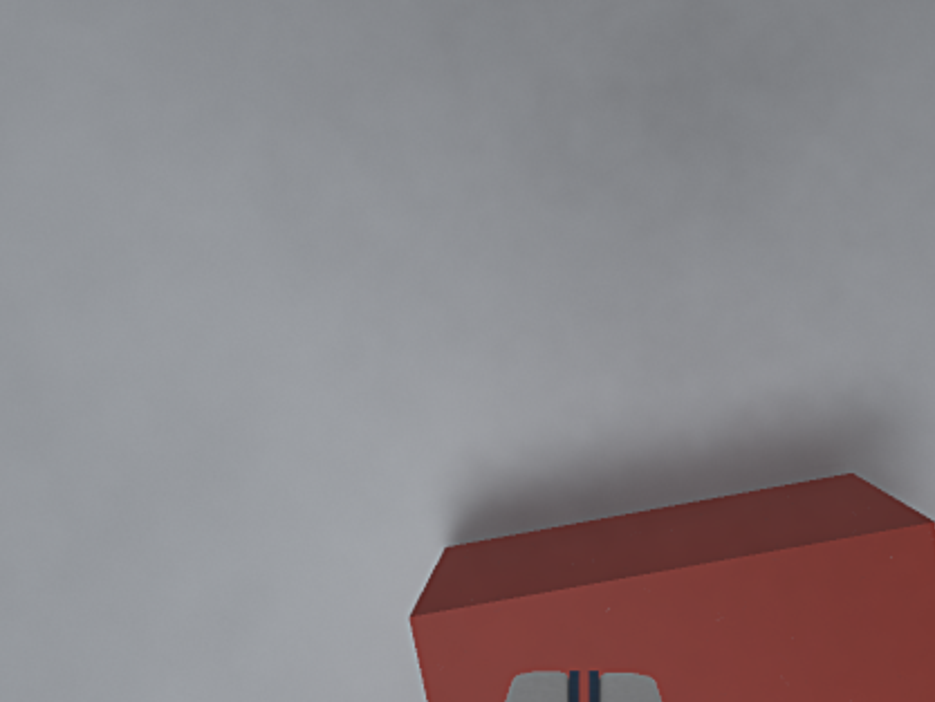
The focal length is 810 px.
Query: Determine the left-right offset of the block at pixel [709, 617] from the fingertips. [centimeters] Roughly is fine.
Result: That's 3 centimeters right.
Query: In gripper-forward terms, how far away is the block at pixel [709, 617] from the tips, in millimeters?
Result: Approximately 84 millimeters.
